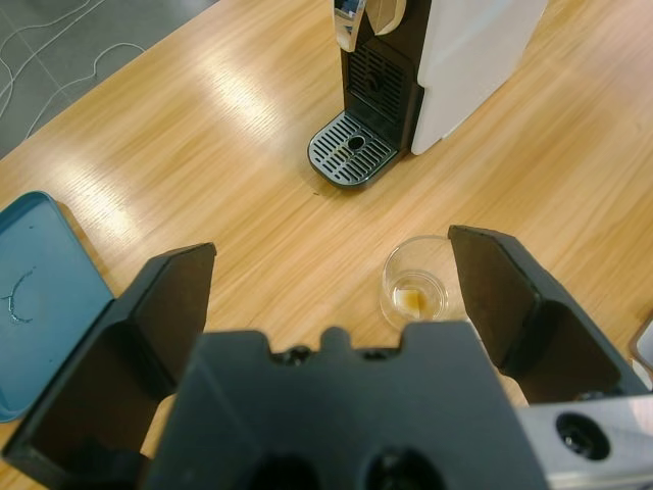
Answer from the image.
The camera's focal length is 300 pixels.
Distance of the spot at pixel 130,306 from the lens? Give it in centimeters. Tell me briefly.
Around 7.4 cm.
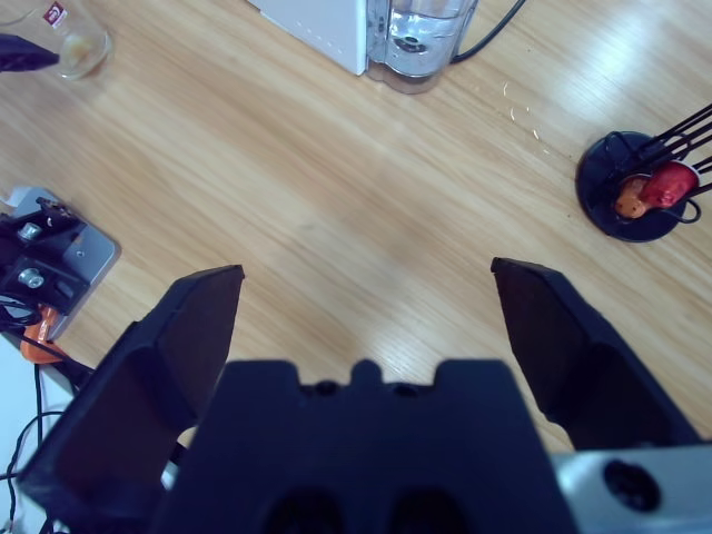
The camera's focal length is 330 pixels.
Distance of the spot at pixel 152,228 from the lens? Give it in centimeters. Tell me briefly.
Around 31.4 cm.
